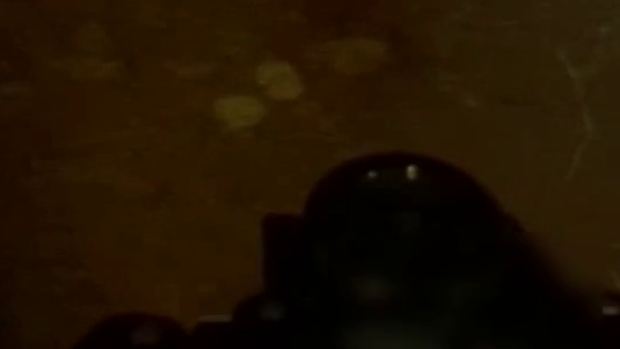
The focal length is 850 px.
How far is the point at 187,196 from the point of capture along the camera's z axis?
286 mm

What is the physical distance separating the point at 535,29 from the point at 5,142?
0.168m

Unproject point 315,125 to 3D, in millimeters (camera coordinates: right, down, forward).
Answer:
(1, -15, 263)

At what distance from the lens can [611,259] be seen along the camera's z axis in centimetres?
29.5

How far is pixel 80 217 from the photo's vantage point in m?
0.296

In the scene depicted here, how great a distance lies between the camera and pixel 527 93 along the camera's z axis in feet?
0.826

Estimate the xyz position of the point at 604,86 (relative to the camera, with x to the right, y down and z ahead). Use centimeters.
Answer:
(8.3, -2.5, 24.9)

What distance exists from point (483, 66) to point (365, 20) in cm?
3.7

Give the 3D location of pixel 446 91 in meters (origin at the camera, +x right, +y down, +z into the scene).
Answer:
(0.039, -0.024, 0.252)

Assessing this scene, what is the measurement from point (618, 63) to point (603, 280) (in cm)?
9.0

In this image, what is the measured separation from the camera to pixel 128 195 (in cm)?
28.7

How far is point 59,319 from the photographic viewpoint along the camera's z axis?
338mm

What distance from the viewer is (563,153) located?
26.6 centimetres

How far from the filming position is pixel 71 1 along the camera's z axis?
0.236 meters

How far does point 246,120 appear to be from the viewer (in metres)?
0.263

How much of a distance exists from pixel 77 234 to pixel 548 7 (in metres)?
0.176
